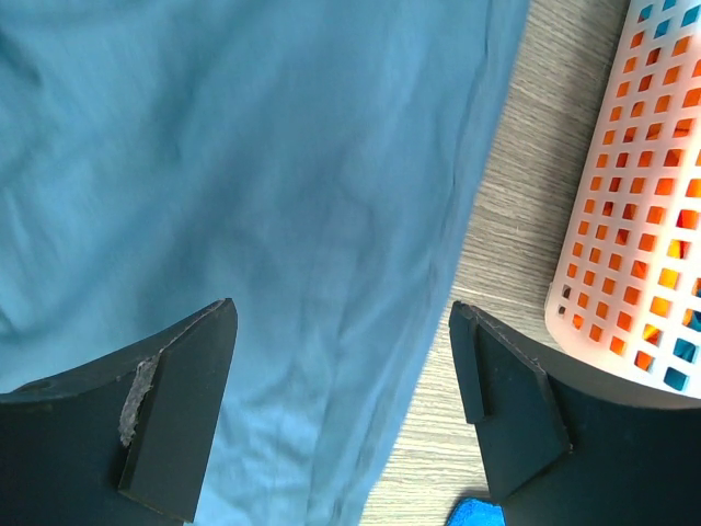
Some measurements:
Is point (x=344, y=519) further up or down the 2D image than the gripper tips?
down
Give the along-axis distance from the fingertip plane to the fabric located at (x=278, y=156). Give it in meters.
0.060
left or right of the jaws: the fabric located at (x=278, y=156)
left
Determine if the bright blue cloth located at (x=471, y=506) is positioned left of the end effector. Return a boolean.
false
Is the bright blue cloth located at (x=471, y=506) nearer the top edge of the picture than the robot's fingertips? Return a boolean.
false
